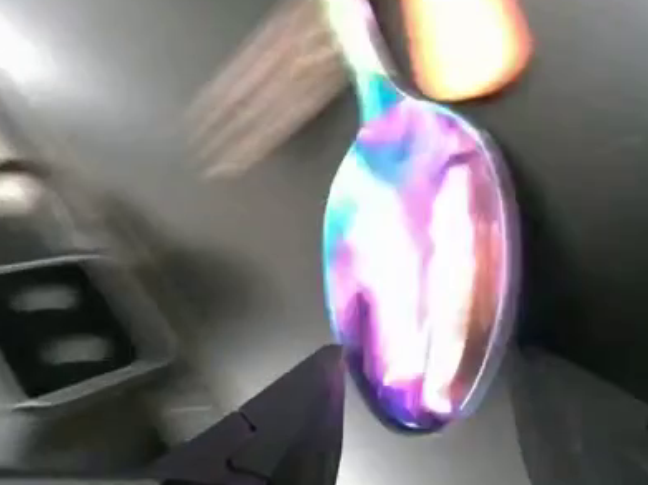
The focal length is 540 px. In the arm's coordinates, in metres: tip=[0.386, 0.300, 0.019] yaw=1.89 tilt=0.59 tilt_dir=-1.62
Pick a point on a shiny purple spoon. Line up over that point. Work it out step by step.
Shiny purple spoon: at (423, 290)
Going straight down, the gripper lands at: (429, 364)
Gap right in the picture ~ 0.002 m
Gap up in the picture ~ 0.016 m
Picture right, in the arm's axes = (cos(yaw), sin(yaw)) = (cos(1.89), sin(1.89)) = (-0.314, 0.949)
Picture up, in the arm's axes = (-sin(yaw), cos(yaw)) = (-0.949, -0.314)
Move = gap right * picture right + gap up * picture up = 0.002 * (-0.314, 0.949) + 0.016 * (-0.949, -0.314) = (-0.016, -0.003) m
Goal = tip + move = (0.386, 0.300) + (-0.016, -0.003) = (0.370, 0.297) m
Length of the move = sqrt((-0.016)**2 + (-0.003)**2) = 0.016 m
Lined up already (within 0.02 m)? 0.016 < 0.02, so yes
